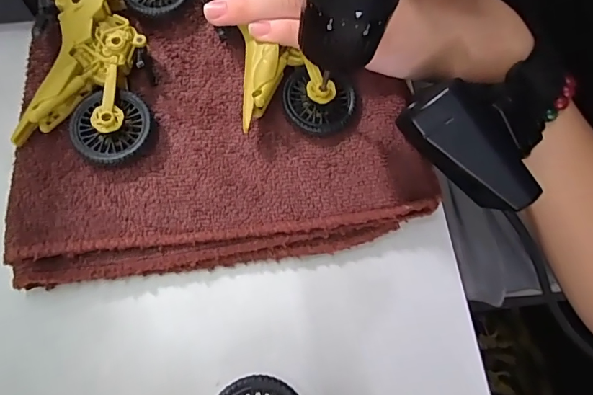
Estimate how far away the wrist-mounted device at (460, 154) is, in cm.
20.3
